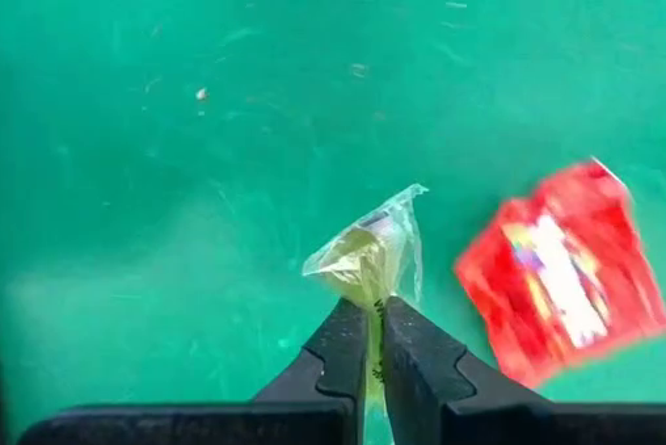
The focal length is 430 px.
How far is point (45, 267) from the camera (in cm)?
19.3
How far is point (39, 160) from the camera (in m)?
0.183
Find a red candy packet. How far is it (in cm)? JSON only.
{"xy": [553, 269], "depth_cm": 16.8}
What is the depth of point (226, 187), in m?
0.181
